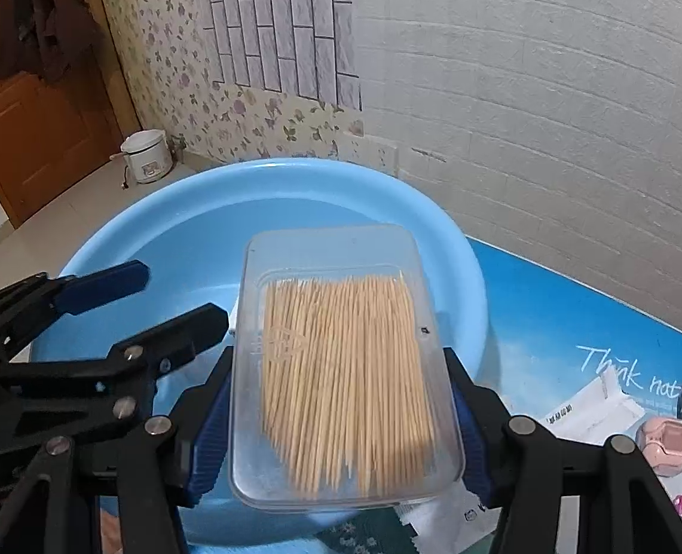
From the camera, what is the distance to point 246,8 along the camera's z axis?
0.829 meters

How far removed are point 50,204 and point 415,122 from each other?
6.842 feet

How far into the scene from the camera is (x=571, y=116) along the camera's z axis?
0.537m

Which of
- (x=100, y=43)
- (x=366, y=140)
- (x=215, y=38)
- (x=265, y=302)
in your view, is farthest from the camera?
(x=100, y=43)

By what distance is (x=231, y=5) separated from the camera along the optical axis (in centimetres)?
85.3

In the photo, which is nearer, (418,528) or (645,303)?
(418,528)

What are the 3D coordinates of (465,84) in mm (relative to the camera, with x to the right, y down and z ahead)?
(256, -391, 641)

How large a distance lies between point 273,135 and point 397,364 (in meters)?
1.169

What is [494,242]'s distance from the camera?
2.797 ft

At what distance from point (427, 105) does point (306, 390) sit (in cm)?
77.5

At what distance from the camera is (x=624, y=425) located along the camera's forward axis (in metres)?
0.178

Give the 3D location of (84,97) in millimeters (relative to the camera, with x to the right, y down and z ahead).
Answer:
(-1492, -1018, 1535)

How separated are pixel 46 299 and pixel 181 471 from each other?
13.5cm

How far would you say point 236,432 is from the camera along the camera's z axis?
0.322 ft

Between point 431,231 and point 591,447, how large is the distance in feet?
0.511

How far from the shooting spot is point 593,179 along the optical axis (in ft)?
1.907

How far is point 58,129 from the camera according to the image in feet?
4.885

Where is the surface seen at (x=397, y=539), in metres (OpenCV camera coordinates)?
(0.031, 0.146, 0.163)

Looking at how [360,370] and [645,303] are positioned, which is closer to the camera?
[360,370]

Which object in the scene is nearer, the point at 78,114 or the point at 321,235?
the point at 321,235

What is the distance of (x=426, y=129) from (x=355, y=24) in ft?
0.994

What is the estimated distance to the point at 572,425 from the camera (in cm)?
18.9

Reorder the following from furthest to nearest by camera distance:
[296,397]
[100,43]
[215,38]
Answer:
[100,43] → [215,38] → [296,397]
